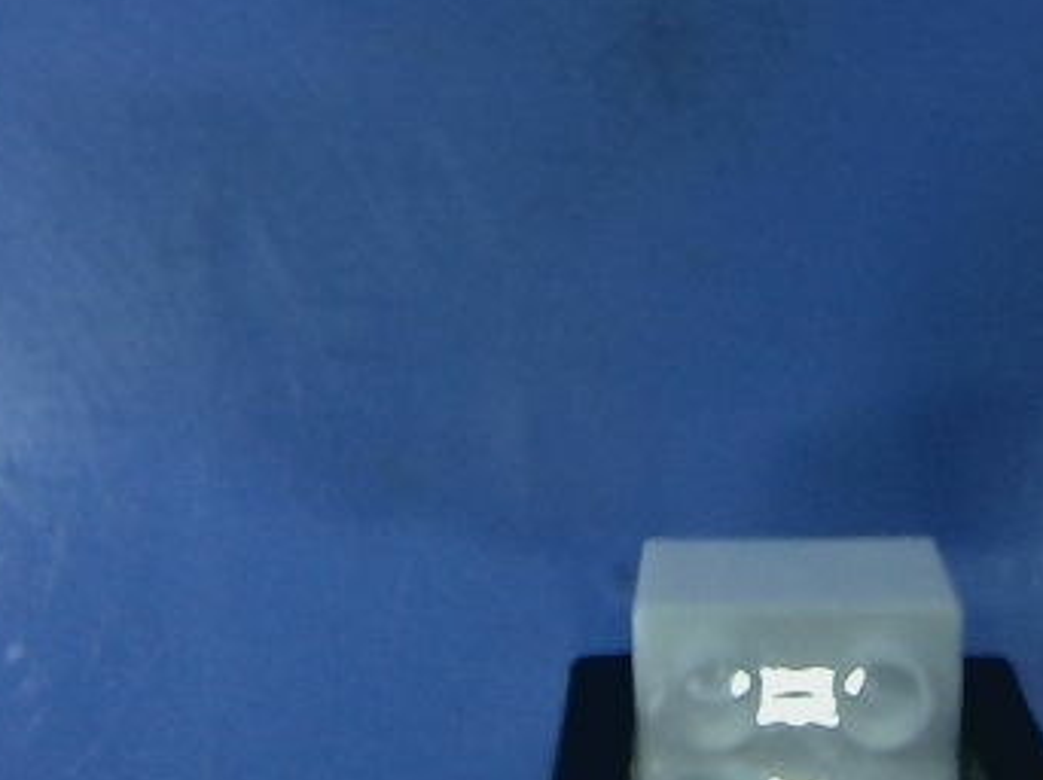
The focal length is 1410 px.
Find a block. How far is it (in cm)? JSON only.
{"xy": [797, 662], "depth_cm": 14.1}
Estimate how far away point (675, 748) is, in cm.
14.2
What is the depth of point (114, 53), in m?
0.168
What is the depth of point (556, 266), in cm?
16.9
